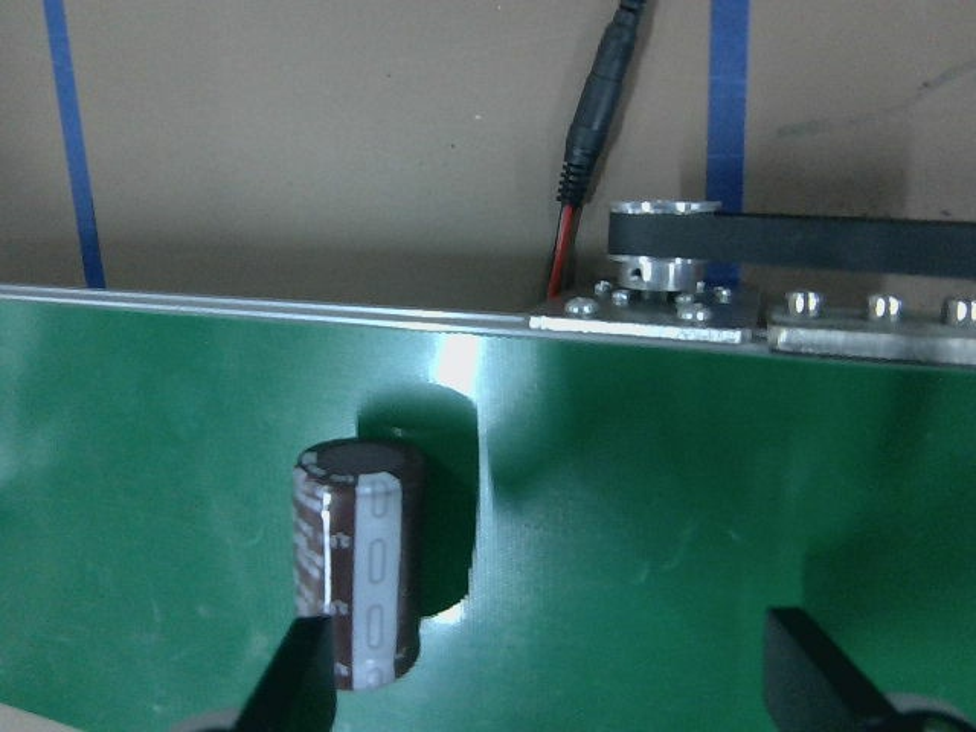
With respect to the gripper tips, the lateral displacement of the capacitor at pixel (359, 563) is 4 cm left.
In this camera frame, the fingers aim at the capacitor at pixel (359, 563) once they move up.
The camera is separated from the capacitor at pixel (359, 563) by 16 cm.
